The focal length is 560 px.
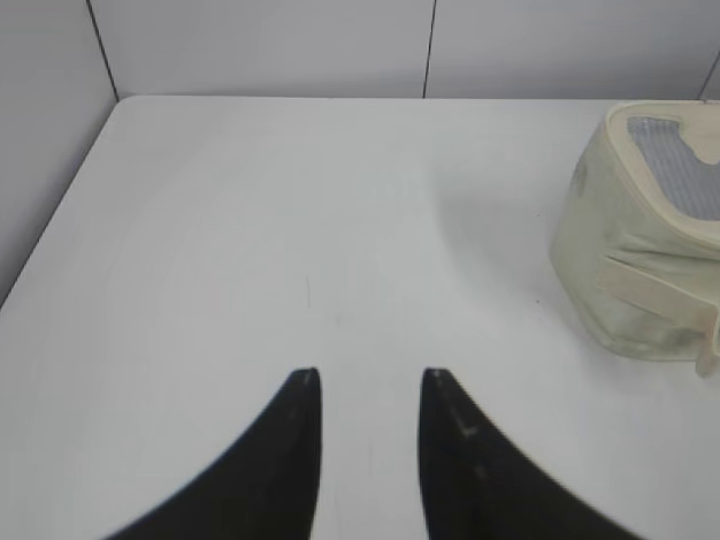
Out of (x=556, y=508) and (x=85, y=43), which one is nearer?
(x=556, y=508)

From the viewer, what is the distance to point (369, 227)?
1.774ft

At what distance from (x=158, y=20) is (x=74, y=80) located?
12.0cm

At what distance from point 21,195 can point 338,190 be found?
11.51 inches

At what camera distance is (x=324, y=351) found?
1.438ft

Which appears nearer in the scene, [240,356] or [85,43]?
[240,356]

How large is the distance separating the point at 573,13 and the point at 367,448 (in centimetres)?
58.4

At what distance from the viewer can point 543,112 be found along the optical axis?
2.290 ft

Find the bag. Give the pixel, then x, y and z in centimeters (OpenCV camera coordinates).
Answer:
(645, 232), at (18.6, -2.5, 37.1)

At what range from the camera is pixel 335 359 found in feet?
1.422

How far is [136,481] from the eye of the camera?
1.201ft

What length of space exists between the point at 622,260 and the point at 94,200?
0.476m

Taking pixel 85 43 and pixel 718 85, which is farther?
pixel 718 85

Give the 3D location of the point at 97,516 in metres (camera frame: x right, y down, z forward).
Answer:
(-0.160, 0.149, 0.351)

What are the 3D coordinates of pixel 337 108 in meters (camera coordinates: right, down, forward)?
(-0.028, -0.198, 0.691)

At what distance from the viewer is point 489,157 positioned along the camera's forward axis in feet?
2.060

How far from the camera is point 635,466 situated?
0.382 metres

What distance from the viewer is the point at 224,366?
42.7 centimetres
